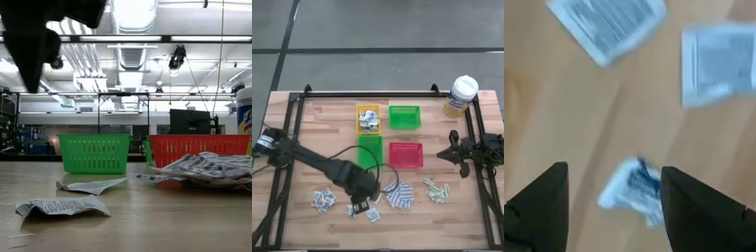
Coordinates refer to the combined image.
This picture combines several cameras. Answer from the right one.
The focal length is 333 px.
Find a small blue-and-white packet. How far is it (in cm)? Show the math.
Position in the image: (632, 192)
Opposite edges: (631, 209), (649, 163)
Size in pixels = sqrt((649 - 631)**2 + (209 - 163)**2) = 49 px
True size ~ 3.4 cm
Depth = focal length * true size / size in pixels = 333 * 3.4 / 49 = 23.1 cm
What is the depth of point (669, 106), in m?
0.209
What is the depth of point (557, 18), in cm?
18.5
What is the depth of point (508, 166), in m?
0.206
